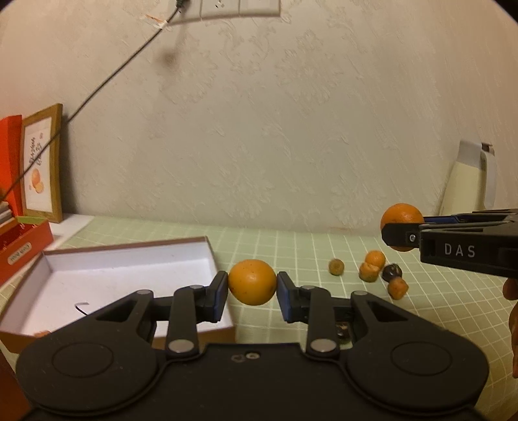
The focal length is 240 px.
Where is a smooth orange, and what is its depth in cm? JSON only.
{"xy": [252, 281], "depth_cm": 14.3}
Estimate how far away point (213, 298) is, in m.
0.110
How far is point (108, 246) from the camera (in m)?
0.363
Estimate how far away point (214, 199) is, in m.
0.555
